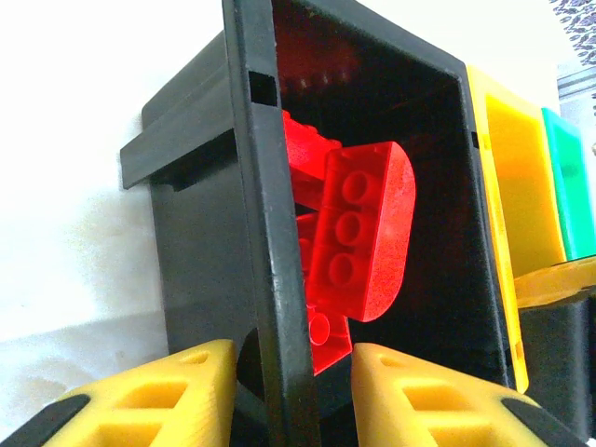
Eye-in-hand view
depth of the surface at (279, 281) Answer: Roughly 2.8 inches from the viewpoint.
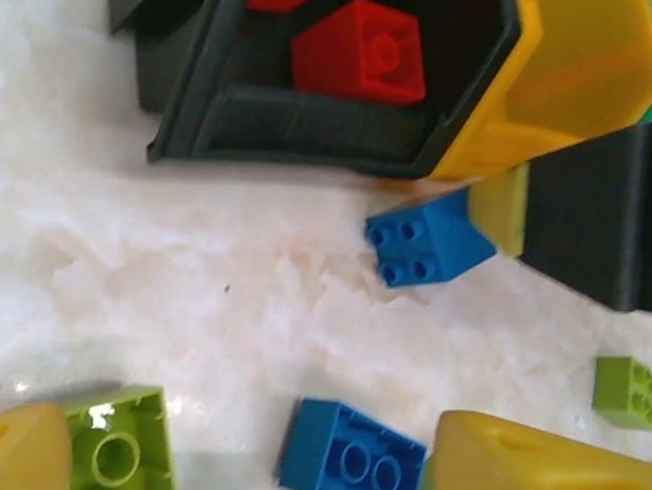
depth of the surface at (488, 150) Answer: Roughly 10.4 inches from the viewpoint.
